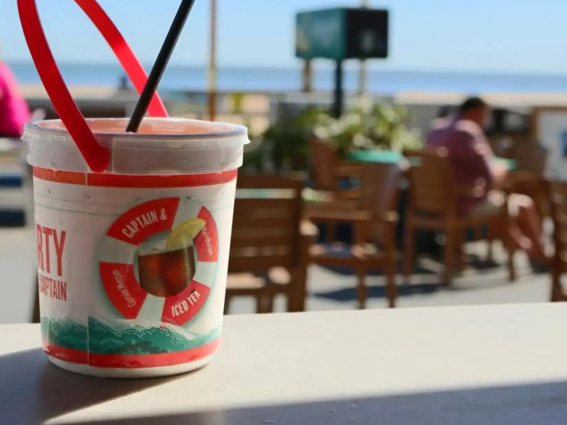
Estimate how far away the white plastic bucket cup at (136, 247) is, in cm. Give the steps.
Edges: (145, 117), (144, 377)
Real size ≈ 24.2 cm
Size in the image = √((145 − 144)² + (377 − 117)²) = 260 px
Focal length ≈ 940 px
Depth = focal length × real size ÷ size in the image = 940 × 24.2 ÷ 260 = 87.5 cm
